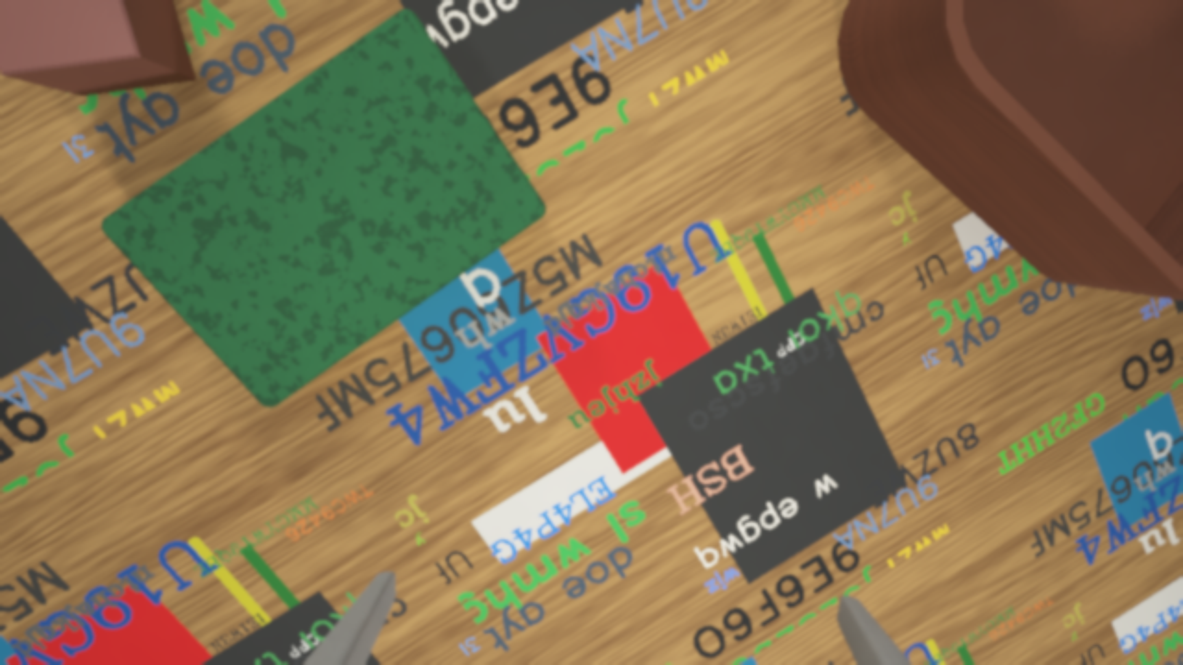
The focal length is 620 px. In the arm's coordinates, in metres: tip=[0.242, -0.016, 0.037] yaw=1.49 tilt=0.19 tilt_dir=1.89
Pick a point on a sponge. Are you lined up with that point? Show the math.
Sponge: pixel (329, 211)
Where the gripper would land: (560, 418)
Gap right in the image ~ -0.076 m
Gap up in the image ~ 0.076 m
Image right, in the arm's axes = (cos(yaw), sin(yaw)) = (cos(1.49), sin(1.49)) = (0.081, 0.997)
Image up, in the arm's axes = (-sin(yaw), cos(yaw)) = (-0.997, 0.081)
Move = gap right * image right + gap up * image up = -0.076 * (0.081, 0.997) + 0.076 * (-0.997, 0.081) = (-0.082, -0.070) m
Goal = tip + move = (0.242, -0.016) + (-0.082, -0.070) = (0.160, -0.086) m
Distance to move = sqrt((-0.082)**2 + (-0.070)**2) = 0.108 m
Lined up (within 0.02 m)? 0.108 >= 0.02, so no
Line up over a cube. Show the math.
Cube: pixel (93, 45)
Where the gripper would land: (560, 418)
Gap right in the image ~ -0.132 m
Gap up in the image ~ 0.117 m
Image right, in the arm's axes = (cos(yaw), sin(yaw)) = (cos(1.49), sin(1.49)) = (0.081, 0.997)
Image up, in the arm's axes = (-sin(yaw), cos(yaw)) = (-0.997, 0.081)
Move = gap right * image right + gap up * image up = -0.132 * (0.081, 0.997) + 0.117 * (-0.997, 0.081) = (-0.127, -0.122) m
Goal = tip + move = (0.242, -0.016) + (-0.127, -0.122) = (0.115, -0.138) m
Distance to move = sqrt((-0.127)**2 + (-0.122)**2) = 0.176 m
Lined up already (within 0.02 m)? 0.176 >= 0.02, so no
